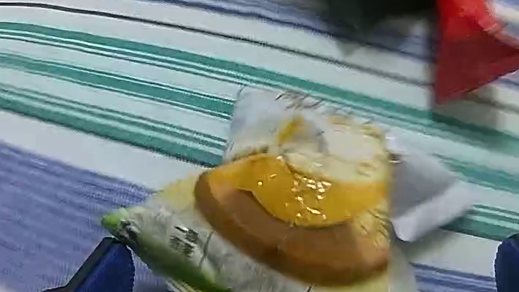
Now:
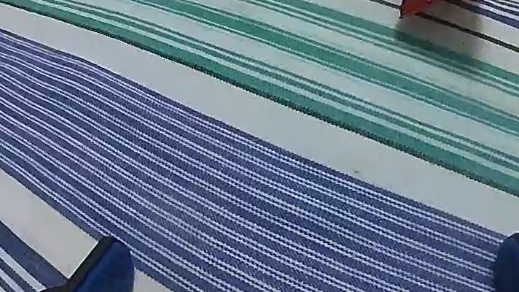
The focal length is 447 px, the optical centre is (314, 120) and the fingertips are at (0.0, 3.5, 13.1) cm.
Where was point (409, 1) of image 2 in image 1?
[441, 87]
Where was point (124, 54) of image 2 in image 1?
[164, 169]
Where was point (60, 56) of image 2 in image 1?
[88, 178]
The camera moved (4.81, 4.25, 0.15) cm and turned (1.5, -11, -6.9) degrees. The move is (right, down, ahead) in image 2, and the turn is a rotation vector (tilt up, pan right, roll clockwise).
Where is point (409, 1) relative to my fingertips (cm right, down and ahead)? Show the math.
Same point in image 1: (441, 87)
Lens distortion: small
Without the rotation = (441, 87) rotated by (-1.5, 11, 6.9) degrees = (543, 119)
Shift in x = 543 - 409 = 134 px
Pixels from centre = 543 - 314 = 229 px
Depth = (focal length · move right - pixels from centre · move ahead) / shift = (447 · 4.81 - 229 · 0.15) / 134 = (2150.07 - 34.35) / 134 = 2115.72 / 134 = 15.8 cm
Right of the camera ≈ 3.5 cm
Down from the camera ≈ -4.4 cm
Offset = (right, down, depth) - fingertips = (3.5, -4.4, 15.8) - (0.0, 3.5, 13.1) = (3.5, -7.9, 2.7) cm
Between the fingers? no
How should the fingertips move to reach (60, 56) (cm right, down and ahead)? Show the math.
Same point in image 1: (88, 178)
Lens distortion: too large to triangulate
Depth ≈ 15.9 cm
Right of the camera ≈ -10.3 cm
Down from the camera ≈ -2.6 cm
Offset = (right, down, depth) - fingertips = (-10.3, -2.6, 15.9) - (0.0, 3.5, 13.1) = (-10.3, -6.1, 2.8) cm
Between the fingers? no
